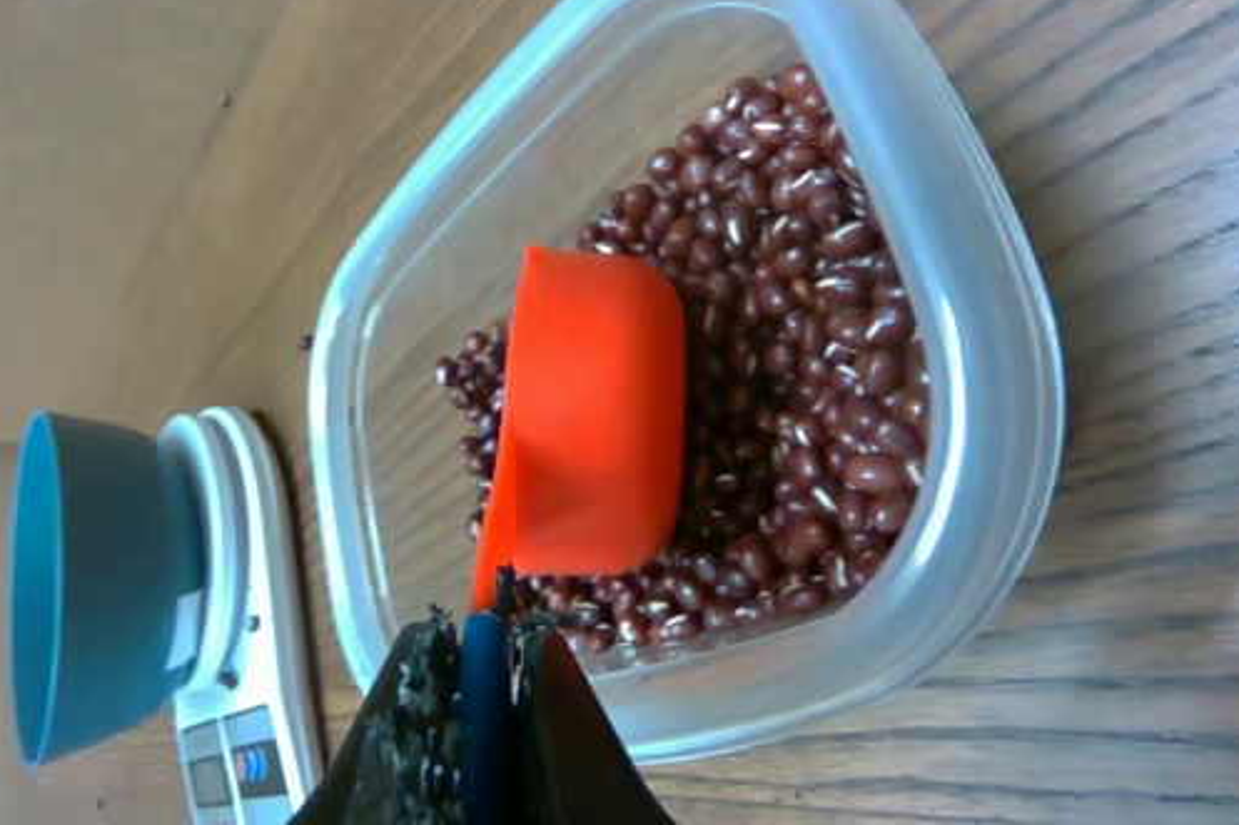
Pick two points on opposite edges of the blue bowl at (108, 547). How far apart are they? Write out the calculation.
Real size ≈ 14.0 cm
Edge pixels: (107, 424), (107, 736)
Size in pixels = 736 − 424 = 312 px
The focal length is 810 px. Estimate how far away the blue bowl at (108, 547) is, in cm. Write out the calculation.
Depth = focal length × real size / size in pixels = 810 × 14.0 / 312 = 36.3 cm
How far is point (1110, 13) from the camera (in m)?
0.136
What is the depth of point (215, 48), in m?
0.489
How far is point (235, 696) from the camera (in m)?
0.387
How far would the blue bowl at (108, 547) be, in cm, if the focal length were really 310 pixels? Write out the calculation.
Depth = focal length × real size / size in pixels = 310 × 14.0 / 312 = 13.9 cm
